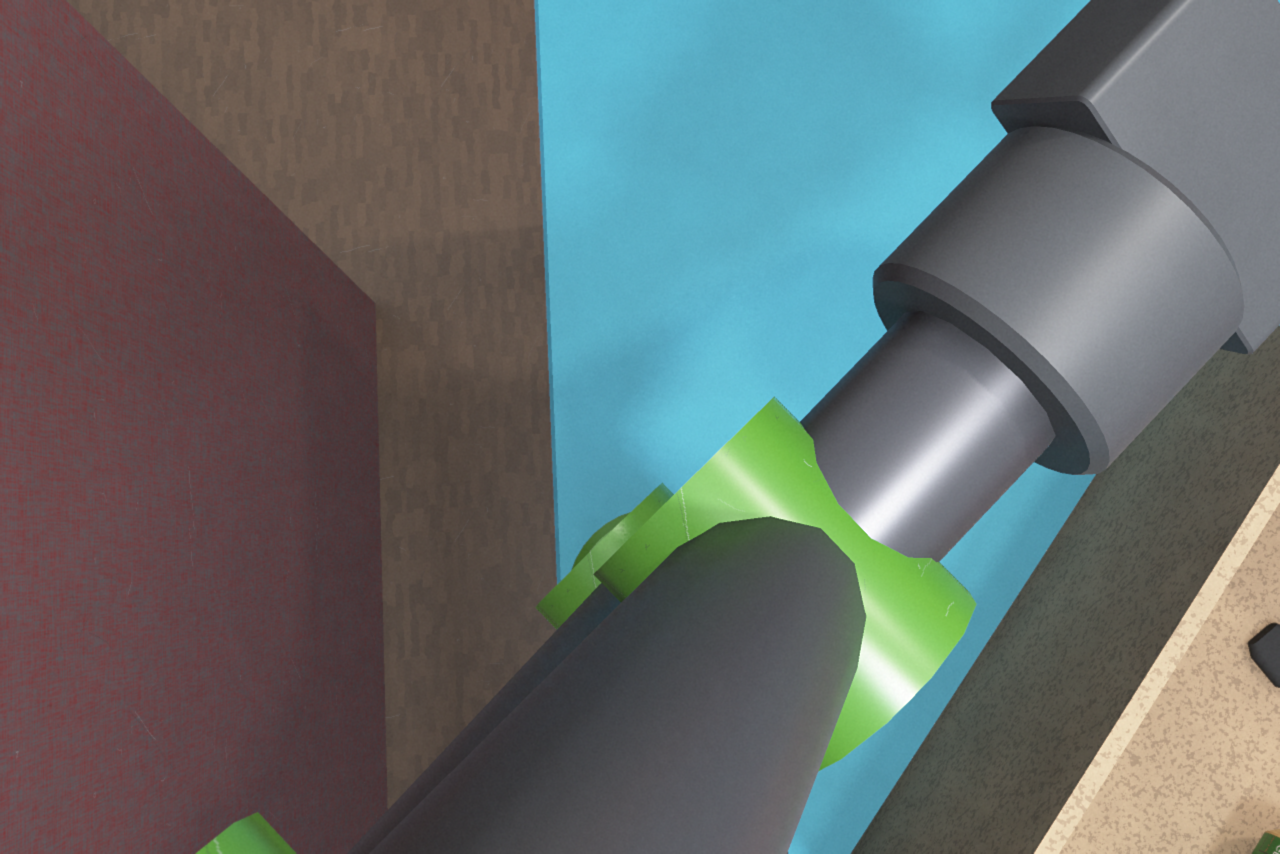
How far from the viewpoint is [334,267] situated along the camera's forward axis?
1.18m

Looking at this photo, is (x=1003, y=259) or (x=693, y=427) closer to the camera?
(x=1003, y=259)

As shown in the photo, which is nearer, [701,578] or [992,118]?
[701,578]

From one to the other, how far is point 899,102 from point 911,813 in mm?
341

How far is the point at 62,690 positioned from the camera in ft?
1.88

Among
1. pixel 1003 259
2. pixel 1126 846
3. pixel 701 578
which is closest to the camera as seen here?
pixel 701 578

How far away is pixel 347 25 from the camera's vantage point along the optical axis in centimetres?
140.8

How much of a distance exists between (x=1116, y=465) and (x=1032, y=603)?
0.08 metres

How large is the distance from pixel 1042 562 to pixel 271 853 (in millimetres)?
519

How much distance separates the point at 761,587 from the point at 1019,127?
0.15 m

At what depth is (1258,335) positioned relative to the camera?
29.3 centimetres

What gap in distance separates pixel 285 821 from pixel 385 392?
0.56 meters

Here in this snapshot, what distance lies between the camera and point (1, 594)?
0.52m

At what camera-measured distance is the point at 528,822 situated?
0.443ft

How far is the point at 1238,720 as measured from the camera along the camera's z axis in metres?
0.56

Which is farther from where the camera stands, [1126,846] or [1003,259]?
[1126,846]

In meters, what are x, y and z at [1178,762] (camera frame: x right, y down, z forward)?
(0.256, 0.159, 0.561)

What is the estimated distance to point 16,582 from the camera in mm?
535

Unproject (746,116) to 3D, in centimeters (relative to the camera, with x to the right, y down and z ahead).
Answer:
(5.3, -15.6, 59.2)

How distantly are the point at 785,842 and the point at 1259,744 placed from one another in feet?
1.56

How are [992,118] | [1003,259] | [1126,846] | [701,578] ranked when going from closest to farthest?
1. [701,578]
2. [1003,259]
3. [1126,846]
4. [992,118]

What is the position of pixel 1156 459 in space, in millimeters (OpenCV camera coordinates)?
(225, 14, 516)

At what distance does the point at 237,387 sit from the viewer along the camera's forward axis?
860 millimetres
